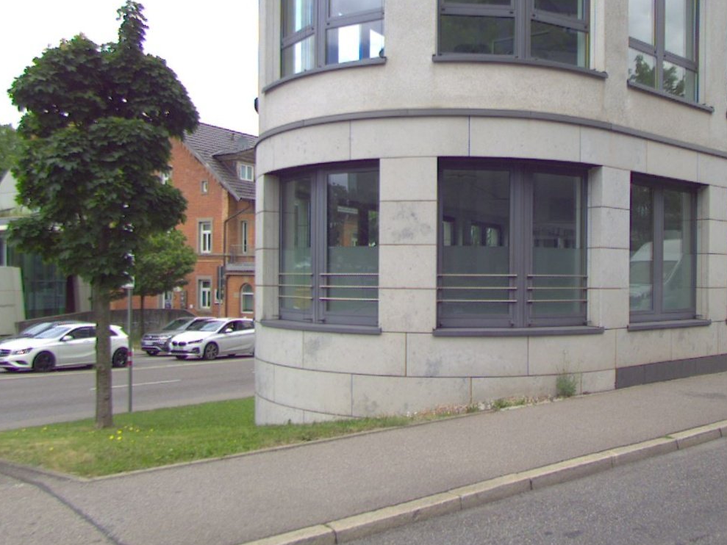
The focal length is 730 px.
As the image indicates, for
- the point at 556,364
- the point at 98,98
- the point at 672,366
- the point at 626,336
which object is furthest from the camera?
the point at 98,98

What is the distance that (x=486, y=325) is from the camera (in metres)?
8.55

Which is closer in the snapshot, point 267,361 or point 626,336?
point 626,336

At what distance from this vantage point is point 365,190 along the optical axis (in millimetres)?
9075

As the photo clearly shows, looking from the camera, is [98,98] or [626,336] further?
[98,98]

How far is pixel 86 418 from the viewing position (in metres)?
13.9

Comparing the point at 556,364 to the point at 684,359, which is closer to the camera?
the point at 556,364

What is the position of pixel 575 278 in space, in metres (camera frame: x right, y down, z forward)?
(2.71, 0.07, 9.12)

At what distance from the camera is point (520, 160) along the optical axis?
28.6 ft

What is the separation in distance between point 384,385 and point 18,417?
967 cm

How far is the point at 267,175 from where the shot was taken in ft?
33.7

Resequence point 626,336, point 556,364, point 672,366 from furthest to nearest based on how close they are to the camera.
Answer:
point 672,366
point 626,336
point 556,364

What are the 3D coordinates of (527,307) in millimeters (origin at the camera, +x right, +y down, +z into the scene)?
(2002, 407, 8746)

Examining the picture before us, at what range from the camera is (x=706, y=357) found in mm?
10442

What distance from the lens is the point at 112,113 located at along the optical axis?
12333 millimetres

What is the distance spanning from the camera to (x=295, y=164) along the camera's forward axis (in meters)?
9.73

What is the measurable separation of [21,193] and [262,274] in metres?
4.86

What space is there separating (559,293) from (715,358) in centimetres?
342

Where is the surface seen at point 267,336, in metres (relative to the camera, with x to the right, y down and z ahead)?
(-1.28, 0.84, 10.09)

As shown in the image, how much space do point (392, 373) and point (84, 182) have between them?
585cm

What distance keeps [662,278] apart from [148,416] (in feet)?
31.3

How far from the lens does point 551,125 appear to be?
857 centimetres

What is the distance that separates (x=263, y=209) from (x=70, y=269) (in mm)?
4429
